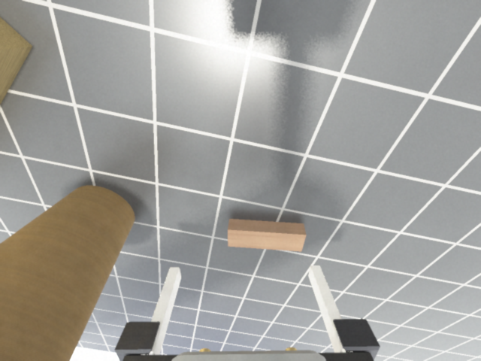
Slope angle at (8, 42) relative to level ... 90°
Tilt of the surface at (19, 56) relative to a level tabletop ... 90°
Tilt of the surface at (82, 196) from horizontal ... 84°
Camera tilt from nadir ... 36°
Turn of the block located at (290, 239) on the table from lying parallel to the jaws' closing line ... 2°
